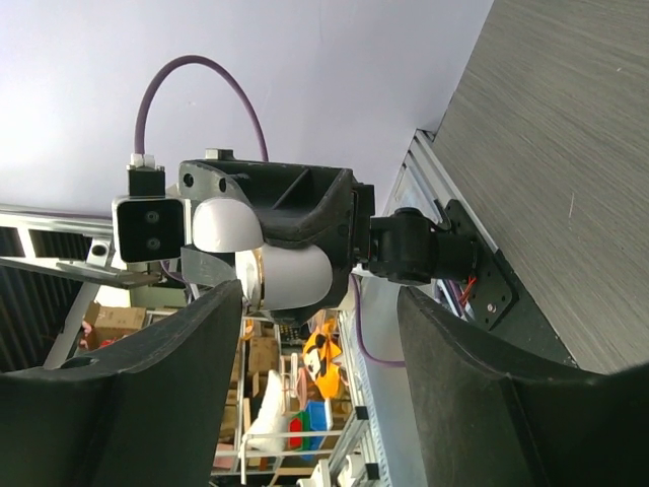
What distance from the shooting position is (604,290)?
34.2 centimetres

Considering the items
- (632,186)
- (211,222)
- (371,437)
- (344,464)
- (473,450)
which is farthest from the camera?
(344,464)

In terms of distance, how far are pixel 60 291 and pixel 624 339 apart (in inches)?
189.19

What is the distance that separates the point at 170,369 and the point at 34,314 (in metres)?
4.62

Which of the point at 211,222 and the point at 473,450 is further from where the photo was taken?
the point at 211,222

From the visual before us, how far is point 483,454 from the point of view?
0.221 ft

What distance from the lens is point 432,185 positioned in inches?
26.00

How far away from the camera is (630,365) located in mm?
314

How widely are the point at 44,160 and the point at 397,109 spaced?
0.63m

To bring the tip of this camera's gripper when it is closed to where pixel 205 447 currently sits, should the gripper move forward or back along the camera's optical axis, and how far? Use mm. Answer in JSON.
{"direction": "back", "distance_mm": 52}

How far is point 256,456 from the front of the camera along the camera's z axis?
9.663ft

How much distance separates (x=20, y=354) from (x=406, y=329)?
4650 mm

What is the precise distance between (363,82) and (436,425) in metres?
0.67

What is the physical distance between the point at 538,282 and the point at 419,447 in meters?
0.37

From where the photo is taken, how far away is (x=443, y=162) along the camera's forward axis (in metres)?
0.64

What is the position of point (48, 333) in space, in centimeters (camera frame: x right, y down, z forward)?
(-281.6, 91.5, 398.0)

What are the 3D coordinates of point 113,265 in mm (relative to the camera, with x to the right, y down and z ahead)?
(-427, 45, 790)

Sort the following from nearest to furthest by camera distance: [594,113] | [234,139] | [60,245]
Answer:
[594,113], [234,139], [60,245]

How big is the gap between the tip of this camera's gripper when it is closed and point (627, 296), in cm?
30.5

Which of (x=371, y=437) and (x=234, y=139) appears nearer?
(x=234, y=139)

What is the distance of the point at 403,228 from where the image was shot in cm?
47.0

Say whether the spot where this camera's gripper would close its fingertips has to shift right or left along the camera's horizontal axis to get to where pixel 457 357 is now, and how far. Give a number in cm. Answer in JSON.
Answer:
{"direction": "right", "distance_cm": 2.8}

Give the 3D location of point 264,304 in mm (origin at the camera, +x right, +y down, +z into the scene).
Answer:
(-22, 22, 138)

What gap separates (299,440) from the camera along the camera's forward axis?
287.0cm

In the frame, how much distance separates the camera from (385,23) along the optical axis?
2.021ft

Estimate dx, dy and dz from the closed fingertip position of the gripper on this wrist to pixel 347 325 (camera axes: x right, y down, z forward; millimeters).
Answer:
(57, 192, 865)

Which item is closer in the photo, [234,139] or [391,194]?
[234,139]
